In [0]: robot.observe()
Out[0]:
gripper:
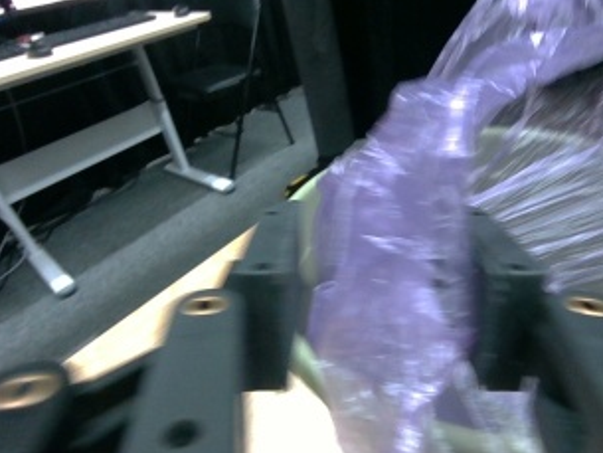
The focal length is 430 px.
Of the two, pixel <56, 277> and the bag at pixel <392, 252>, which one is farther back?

Pixel <56, 277> is deeper.

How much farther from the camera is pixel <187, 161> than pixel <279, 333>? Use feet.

Roughly 7.1 feet farther from the camera.

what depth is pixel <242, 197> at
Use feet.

Somewhere near 6.3 feet.

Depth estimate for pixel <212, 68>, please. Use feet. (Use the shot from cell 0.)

The depth is 7.0 feet.

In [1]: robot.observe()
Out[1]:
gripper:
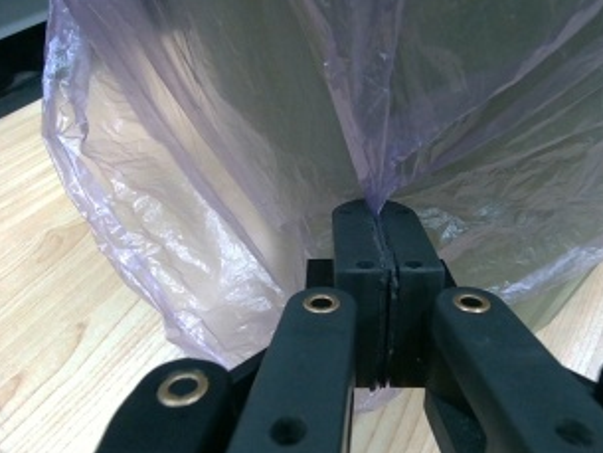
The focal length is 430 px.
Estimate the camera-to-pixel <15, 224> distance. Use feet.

Looks like 0.9 feet.

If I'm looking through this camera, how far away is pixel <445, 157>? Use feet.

It's about 0.4 feet away.

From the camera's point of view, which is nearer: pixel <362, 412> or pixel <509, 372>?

That would be pixel <509, 372>.

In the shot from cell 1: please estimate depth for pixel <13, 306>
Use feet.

Pixel <13, 306> sits about 0.8 feet away.

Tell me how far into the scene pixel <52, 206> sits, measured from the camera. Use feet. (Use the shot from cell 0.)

Looks like 6.4 feet.

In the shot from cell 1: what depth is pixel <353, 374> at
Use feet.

Approximately 0.2 feet.

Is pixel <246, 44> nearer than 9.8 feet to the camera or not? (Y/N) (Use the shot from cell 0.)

Y

